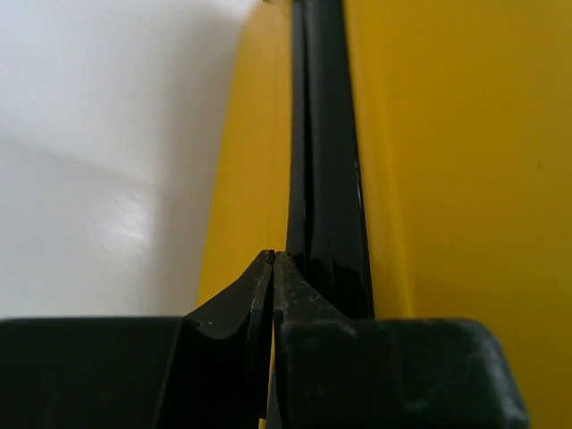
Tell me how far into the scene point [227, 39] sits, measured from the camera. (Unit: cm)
29.3 centimeters.
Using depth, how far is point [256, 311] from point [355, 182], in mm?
81 millimeters.
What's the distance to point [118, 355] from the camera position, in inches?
1.2 inches.
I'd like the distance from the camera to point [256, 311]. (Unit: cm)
8.3 centimeters.
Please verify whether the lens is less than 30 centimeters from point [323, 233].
Yes.
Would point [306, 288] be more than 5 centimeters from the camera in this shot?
Yes.
